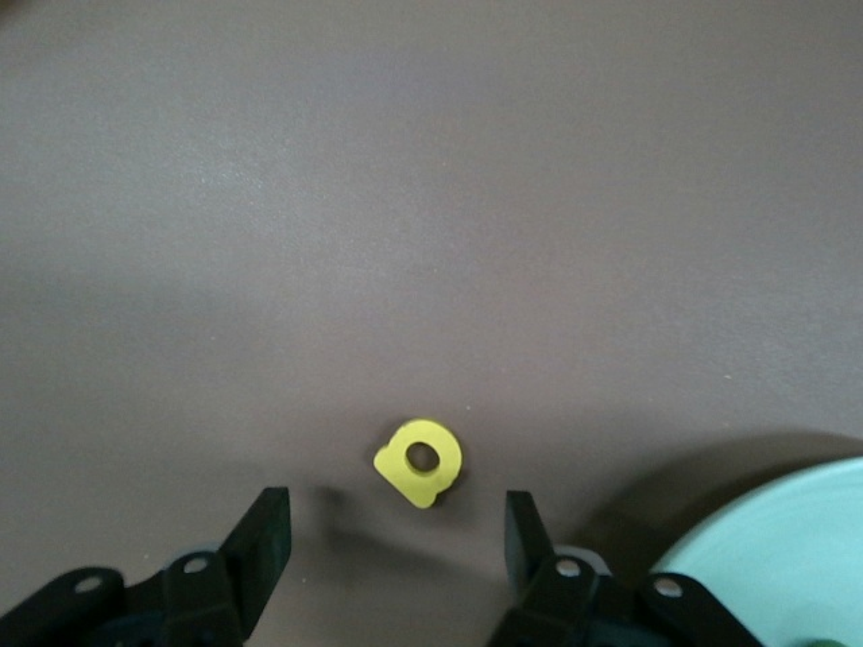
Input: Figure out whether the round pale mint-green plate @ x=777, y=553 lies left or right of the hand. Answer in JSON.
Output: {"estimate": "right"}
